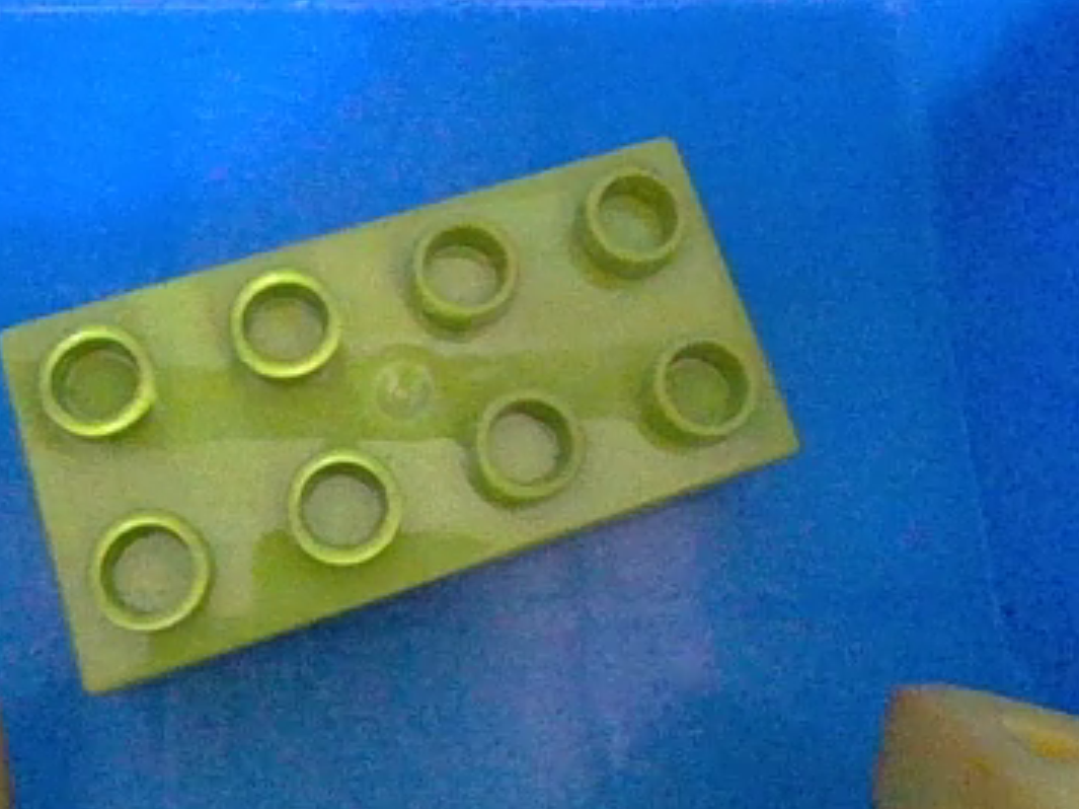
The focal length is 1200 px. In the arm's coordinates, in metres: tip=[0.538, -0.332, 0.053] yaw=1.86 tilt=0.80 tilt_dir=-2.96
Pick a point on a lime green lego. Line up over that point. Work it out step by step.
Lime green lego: at (308, 430)
Going straight down, the gripper lands at: (412, 751)
Error right in the picture ≈ -0.011 m
Error up in the picture ≈ 0.026 m
Picture right, in the arm's axes = (cos(yaw), sin(yaw)) = (cos(1.86), sin(1.86)) = (-0.285, 0.958)
Picture up, in the arm's axes = (-sin(yaw), cos(yaw)) = (-0.958, -0.285)
Move = error right × picture right + error up × picture up = -0.011 × (-0.285, 0.958) + 0.026 × (-0.958, -0.285) = (-0.022, -0.018) m
Target = tip + move = (0.538, -0.332) + (-0.022, -0.018) = (0.516, -0.350) m
Length of the move = √((-0.022)² + (-0.018)²) = 0.028 m
Lined up already (within 0.02 m)? 0.028 ≥ 0.02, so no
